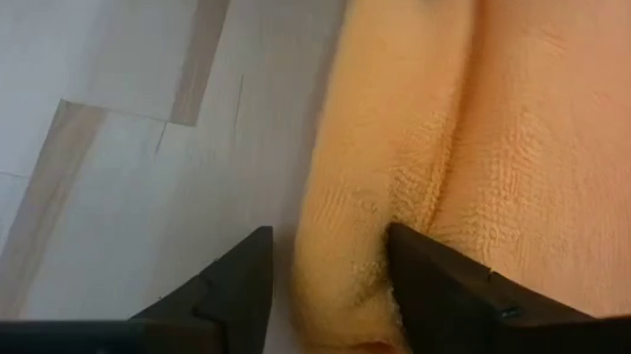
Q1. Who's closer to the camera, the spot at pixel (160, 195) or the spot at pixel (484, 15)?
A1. The spot at pixel (160, 195).

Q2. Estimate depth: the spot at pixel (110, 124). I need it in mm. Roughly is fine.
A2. 106 millimetres.

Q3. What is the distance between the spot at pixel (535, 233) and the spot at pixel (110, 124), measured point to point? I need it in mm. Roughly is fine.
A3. 123 millimetres.

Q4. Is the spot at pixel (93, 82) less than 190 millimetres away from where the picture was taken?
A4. Yes.

